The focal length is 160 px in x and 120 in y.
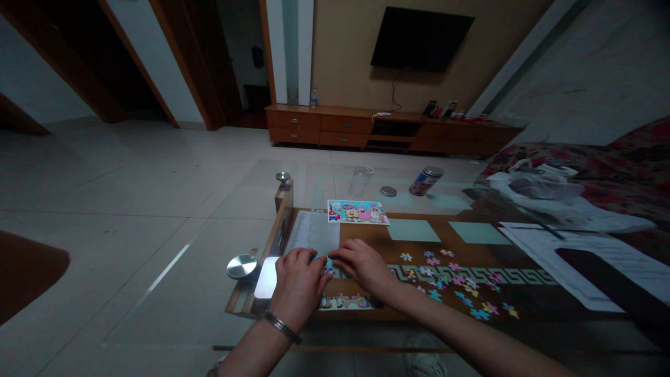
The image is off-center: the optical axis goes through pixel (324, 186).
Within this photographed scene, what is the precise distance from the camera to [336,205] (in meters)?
0.46

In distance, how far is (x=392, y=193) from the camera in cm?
53.3

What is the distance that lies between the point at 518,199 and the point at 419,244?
407 mm

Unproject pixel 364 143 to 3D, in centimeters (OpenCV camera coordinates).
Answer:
(39.6, -56.2, 161.3)

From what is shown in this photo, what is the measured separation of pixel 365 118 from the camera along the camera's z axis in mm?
1474

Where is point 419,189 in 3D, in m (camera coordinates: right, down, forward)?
(0.300, 0.015, 0.514)

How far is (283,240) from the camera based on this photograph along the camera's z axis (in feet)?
2.18

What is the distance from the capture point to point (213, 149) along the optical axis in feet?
5.06

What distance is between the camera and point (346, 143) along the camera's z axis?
1.62 m

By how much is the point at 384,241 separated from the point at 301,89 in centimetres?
180.8

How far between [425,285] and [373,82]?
1.98 metres

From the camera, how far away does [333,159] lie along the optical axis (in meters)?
1.57

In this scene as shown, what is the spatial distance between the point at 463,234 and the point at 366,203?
25.4 centimetres

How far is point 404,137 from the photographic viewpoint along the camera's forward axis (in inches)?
62.42

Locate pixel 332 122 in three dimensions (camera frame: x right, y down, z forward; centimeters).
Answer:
(7.7, -75.9, 147.2)

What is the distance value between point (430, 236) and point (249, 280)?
0.43 metres

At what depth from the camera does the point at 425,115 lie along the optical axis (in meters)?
1.72

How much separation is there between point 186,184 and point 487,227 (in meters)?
1.52
